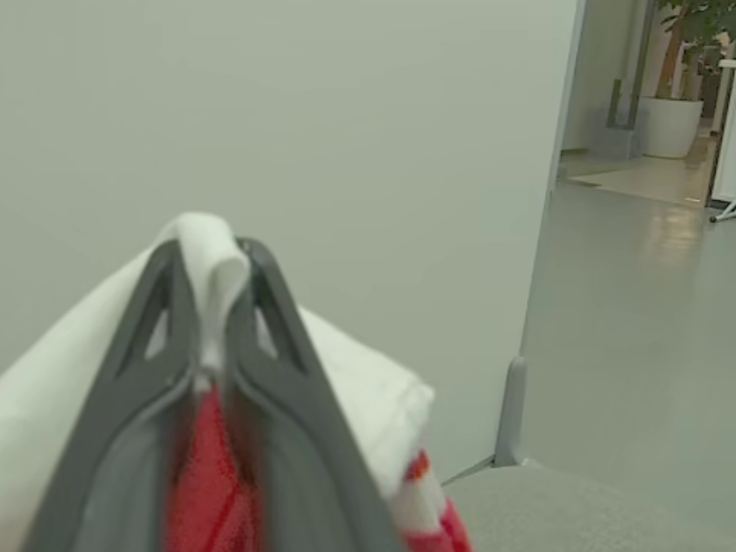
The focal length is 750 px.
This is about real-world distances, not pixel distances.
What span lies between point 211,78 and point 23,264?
0.228 m

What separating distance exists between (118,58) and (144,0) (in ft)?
0.168

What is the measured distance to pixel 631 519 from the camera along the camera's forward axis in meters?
0.621

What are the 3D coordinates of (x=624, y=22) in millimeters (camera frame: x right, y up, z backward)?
(1389, 1410, -4387)

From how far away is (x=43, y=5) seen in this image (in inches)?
19.16

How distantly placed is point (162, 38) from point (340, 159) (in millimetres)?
257

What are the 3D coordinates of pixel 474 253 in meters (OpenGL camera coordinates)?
(0.138, 0.032, -1.036)

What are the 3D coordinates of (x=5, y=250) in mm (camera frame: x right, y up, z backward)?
(-266, 18, -513)

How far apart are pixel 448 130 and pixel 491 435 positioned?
501 mm

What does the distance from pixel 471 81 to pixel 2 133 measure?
601 mm

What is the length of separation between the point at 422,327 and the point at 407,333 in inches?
1.12

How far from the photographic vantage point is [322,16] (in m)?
0.707

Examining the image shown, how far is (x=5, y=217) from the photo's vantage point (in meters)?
0.506

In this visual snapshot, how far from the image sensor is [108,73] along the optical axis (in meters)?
0.544

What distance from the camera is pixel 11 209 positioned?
50.9 centimetres

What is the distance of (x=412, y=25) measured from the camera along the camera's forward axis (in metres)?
0.818

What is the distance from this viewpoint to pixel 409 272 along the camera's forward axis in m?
0.928

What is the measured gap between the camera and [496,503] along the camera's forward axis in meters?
0.613
